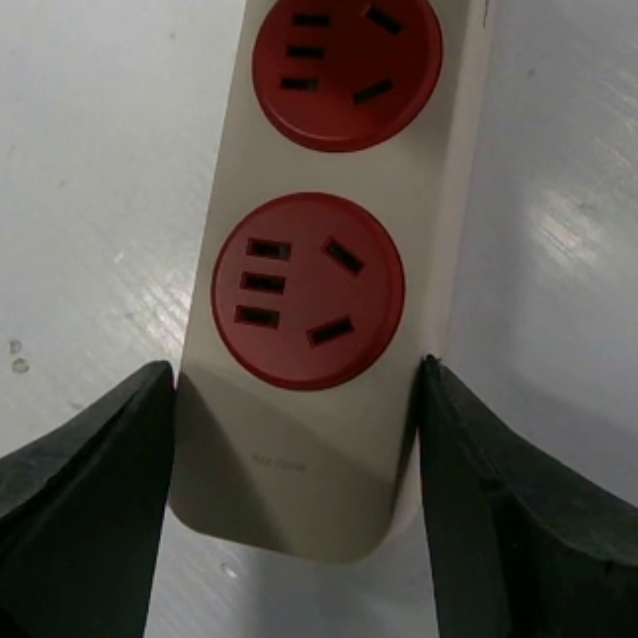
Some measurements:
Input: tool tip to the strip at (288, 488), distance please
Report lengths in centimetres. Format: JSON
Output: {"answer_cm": 1.9}
